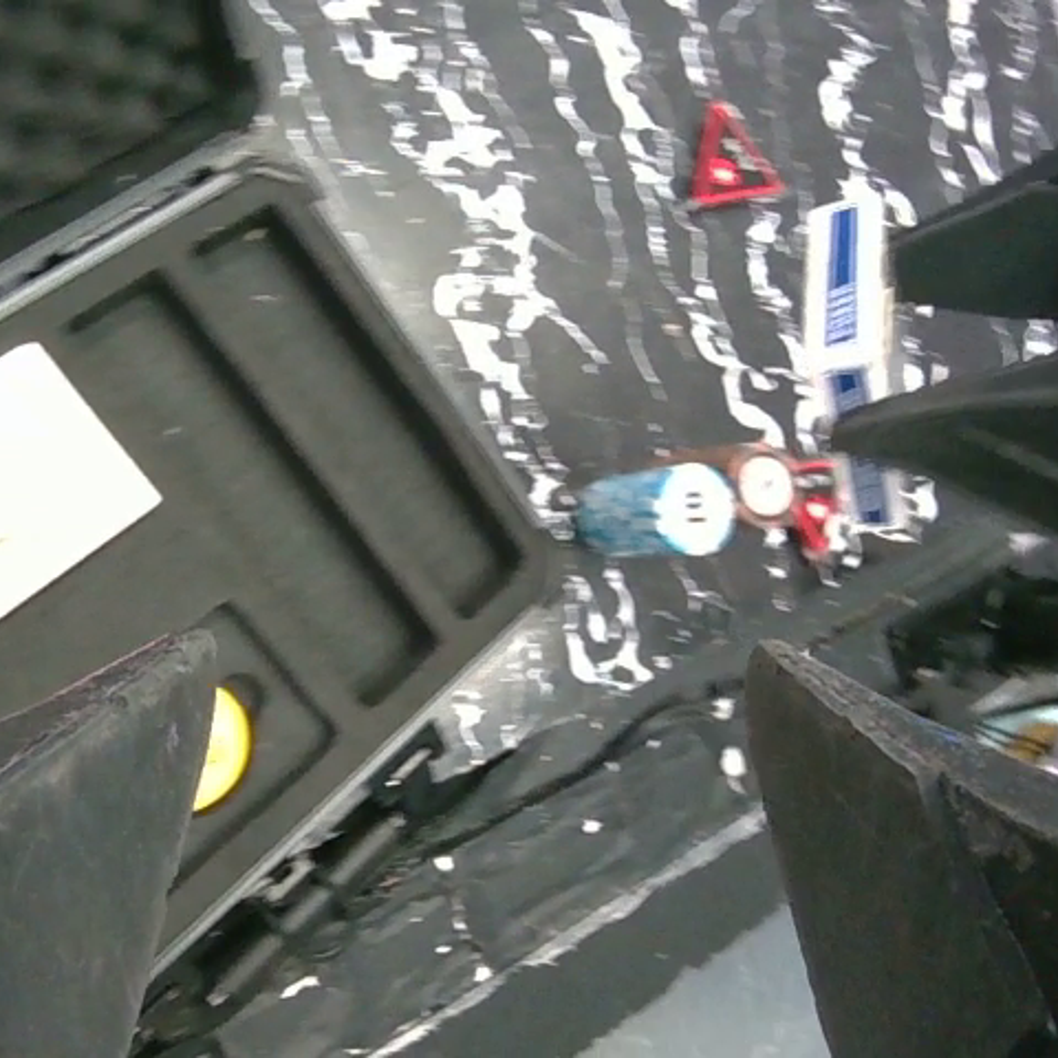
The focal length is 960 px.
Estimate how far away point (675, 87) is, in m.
0.505
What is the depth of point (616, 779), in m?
0.470
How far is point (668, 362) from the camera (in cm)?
49.4
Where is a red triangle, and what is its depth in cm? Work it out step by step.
Location: (737, 177)
Edges: (737, 113), (737, 201)
Size in pixels = 201 - 113 = 88 px
Real size ≈ 4.9 cm
Depth = focal length * real size / size in pixels = 960 * 4.9 / 88 = 53.5 cm
